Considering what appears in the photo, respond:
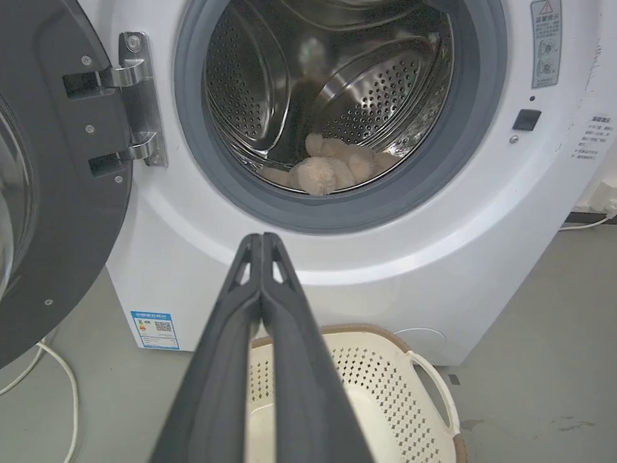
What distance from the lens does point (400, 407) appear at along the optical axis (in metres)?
0.521

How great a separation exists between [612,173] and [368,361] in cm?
108.6

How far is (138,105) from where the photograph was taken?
338mm

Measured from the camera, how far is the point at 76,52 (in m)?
0.253

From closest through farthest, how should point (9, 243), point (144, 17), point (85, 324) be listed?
1. point (9, 243)
2. point (144, 17)
3. point (85, 324)

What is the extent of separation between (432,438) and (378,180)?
37.6cm

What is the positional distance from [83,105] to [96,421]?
0.519m

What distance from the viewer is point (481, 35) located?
32.4 centimetres

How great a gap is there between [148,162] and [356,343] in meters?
0.423

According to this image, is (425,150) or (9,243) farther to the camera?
(425,150)

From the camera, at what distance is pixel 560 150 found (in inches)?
14.89

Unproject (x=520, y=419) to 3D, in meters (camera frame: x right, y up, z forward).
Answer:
(0.391, -0.348, 0.602)

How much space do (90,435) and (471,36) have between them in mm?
758

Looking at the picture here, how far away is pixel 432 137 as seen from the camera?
0.433 metres

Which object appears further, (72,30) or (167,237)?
(167,237)

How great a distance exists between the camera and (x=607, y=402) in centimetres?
64.4

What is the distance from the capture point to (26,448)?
1.453 ft

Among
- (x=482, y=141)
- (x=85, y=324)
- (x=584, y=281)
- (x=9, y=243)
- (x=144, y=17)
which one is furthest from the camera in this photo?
(x=584, y=281)

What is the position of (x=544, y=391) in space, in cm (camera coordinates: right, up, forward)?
(46.7, -31.9, 65.1)

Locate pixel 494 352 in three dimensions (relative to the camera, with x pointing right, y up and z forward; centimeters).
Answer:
(40.1, -26.3, 71.5)

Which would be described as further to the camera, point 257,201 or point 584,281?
point 584,281

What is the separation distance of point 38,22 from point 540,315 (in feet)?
3.395

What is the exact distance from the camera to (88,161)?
11.64 inches
